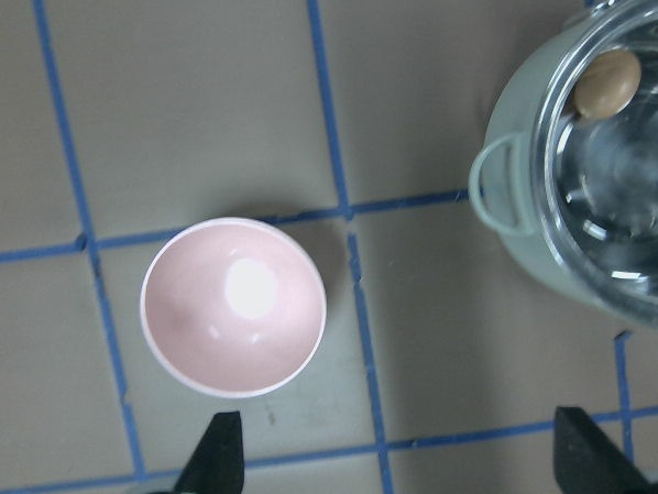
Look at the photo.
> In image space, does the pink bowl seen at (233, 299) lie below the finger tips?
no
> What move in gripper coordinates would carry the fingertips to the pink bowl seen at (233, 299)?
left 12.7 cm, down 3.2 cm and forward 31.6 cm
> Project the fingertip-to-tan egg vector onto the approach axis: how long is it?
approx. 25.4 cm
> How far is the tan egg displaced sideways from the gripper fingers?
right 18.6 cm
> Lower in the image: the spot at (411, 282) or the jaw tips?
the jaw tips
